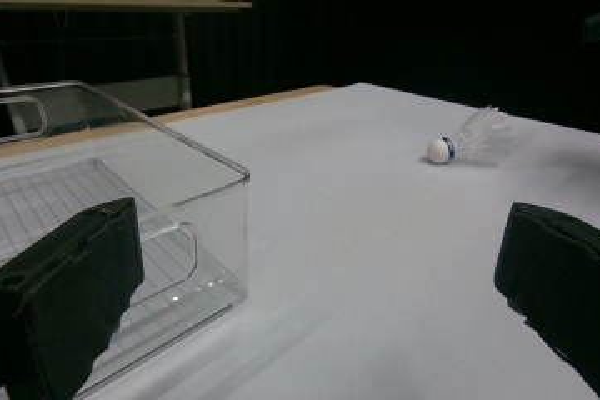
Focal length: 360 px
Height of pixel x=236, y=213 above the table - 6 centimetres
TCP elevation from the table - 9 centimetres
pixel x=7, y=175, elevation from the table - 0 centimetres
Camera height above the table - 16 centimetres
